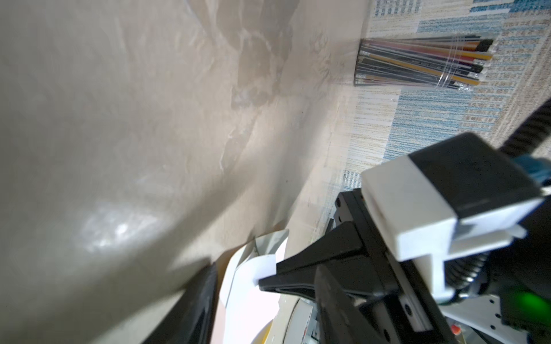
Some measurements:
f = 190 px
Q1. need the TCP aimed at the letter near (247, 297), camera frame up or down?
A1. down

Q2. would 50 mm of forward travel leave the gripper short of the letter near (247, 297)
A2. no

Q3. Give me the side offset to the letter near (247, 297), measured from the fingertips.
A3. left 11 mm

